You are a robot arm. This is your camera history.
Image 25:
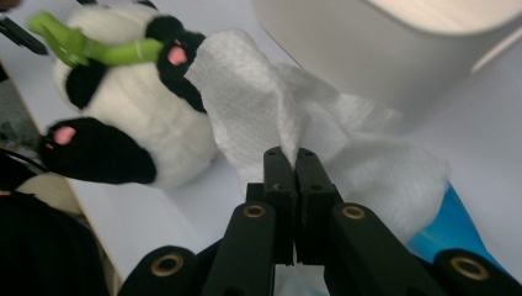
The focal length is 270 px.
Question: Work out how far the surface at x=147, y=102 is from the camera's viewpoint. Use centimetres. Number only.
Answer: 21

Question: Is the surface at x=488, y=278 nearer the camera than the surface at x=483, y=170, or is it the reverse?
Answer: surface at x=488, y=278

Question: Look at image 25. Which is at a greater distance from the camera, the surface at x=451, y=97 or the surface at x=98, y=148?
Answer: surface at x=451, y=97

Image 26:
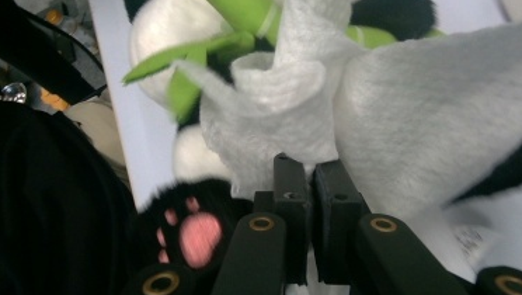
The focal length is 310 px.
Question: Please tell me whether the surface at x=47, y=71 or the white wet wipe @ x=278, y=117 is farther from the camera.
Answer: surface at x=47, y=71

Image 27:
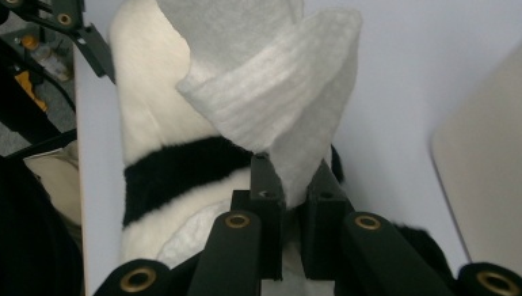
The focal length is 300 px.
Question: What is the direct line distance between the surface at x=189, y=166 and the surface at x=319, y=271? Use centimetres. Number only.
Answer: 7

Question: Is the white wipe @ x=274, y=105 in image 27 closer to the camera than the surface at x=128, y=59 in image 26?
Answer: yes

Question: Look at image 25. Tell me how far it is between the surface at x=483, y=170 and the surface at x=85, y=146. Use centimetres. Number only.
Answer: 33

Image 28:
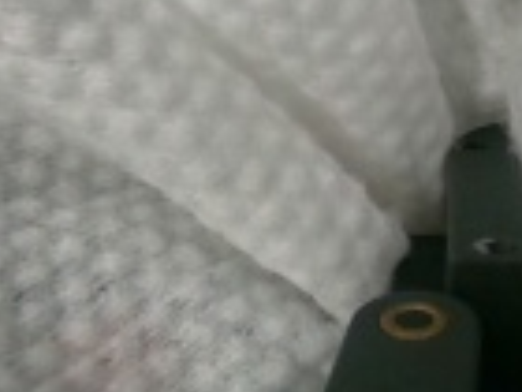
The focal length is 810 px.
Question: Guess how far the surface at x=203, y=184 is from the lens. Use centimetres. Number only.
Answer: 10

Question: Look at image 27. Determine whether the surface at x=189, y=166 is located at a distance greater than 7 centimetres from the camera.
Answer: yes

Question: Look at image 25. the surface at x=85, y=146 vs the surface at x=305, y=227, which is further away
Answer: surface at x=85, y=146

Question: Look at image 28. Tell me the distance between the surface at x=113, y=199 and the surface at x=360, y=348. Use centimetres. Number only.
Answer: 5

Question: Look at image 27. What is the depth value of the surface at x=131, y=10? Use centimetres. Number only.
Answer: 14

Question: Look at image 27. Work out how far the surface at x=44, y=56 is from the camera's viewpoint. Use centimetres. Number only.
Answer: 103

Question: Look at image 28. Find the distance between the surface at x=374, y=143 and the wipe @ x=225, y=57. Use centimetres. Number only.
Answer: 2

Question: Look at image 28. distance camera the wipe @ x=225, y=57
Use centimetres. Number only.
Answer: 10

